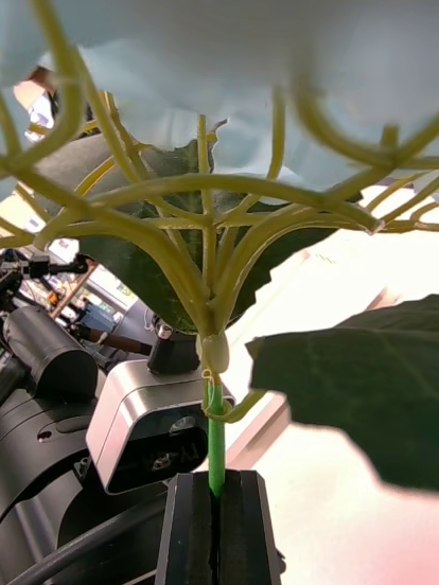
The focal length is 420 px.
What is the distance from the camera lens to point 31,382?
23.0 centimetres

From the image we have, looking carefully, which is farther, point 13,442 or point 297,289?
point 297,289

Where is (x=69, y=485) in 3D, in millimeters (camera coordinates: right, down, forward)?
(-61, 78, 169)

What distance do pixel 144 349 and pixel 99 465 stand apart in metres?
1.365

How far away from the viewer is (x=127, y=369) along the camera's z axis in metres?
0.136

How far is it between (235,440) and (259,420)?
0.044 metres

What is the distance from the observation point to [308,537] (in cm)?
45.9

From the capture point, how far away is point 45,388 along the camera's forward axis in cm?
22.6

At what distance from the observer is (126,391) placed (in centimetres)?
12.9

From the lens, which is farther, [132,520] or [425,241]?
[425,241]

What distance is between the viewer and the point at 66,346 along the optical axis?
236mm

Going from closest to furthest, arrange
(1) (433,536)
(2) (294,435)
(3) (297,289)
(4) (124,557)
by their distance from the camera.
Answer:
(4) (124,557)
(1) (433,536)
(2) (294,435)
(3) (297,289)

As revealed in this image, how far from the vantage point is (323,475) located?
1.612ft

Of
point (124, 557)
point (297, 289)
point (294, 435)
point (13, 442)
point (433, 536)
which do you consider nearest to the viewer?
point (124, 557)

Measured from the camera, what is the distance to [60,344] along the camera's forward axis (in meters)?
0.238

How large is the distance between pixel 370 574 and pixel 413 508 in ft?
0.233

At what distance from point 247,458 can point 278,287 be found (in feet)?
1.121

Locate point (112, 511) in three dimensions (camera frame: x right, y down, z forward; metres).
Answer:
(-0.042, 0.086, 0.164)

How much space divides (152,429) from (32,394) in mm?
129

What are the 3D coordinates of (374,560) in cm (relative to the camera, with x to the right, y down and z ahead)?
(14.2, 24.6, 39.2)

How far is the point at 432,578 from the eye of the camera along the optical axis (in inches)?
13.79

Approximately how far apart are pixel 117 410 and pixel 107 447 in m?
0.013

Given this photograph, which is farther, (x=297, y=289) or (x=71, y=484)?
(x=297, y=289)
